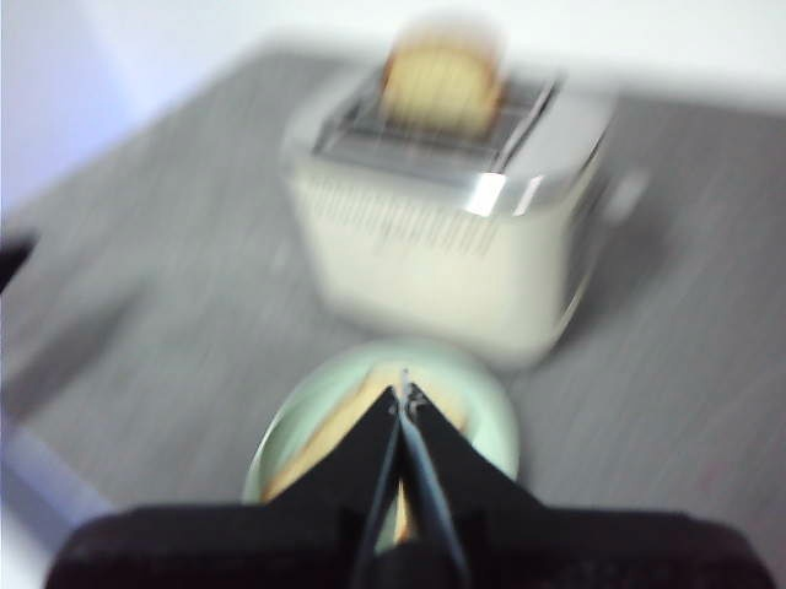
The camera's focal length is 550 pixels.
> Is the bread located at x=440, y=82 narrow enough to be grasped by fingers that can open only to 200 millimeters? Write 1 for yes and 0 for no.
1
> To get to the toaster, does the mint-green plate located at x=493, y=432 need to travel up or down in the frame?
up
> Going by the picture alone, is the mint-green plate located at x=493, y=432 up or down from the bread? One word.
down
